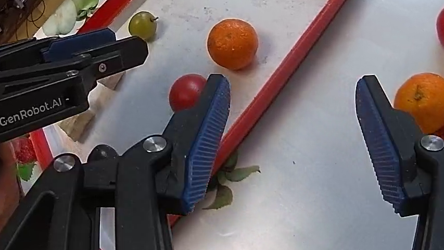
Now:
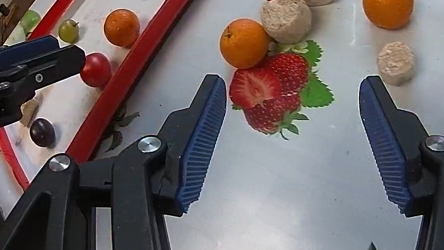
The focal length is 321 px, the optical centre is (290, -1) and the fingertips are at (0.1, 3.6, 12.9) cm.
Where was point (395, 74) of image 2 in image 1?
out of view
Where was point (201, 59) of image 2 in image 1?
[347, 107]
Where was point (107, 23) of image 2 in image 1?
[215, 37]
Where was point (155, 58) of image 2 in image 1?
[281, 95]
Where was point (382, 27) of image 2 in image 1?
out of view
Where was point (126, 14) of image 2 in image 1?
[244, 30]
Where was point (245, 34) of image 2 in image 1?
[438, 98]
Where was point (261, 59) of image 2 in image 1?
out of view
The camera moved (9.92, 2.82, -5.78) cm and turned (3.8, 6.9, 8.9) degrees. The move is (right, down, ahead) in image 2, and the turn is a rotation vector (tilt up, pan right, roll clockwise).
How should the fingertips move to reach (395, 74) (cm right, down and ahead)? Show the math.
In image 1: out of view, so can't triangulate
Depth by eye ≈ 17.6 cm
Right of the camera ≈ 6.1 cm
Down from the camera ≈ 4.3 cm
From the fingertips = (right, down, depth) - fingertips = (6.1, 4.3, 17.6) - (0.1, 3.6, 12.9) = (6.0, 0.7, 4.7) cm
If I closed now, would that point be between the fingertips? no
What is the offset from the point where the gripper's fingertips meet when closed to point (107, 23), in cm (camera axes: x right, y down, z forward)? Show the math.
In image 1: (215, 37)
Lens distortion: too large to triangulate
Depth by eye ≈ 26.5 cm
Right of the camera ≈ -17.1 cm
Down from the camera ≈ 2.2 cm
From the fingertips = (right, down, depth) - fingertips = (-17.1, 2.2, 26.5) - (0.1, 3.6, 12.9) = (-17.2, -1.4, 13.6) cm
If I closed now, would that point be between the fingertips? no
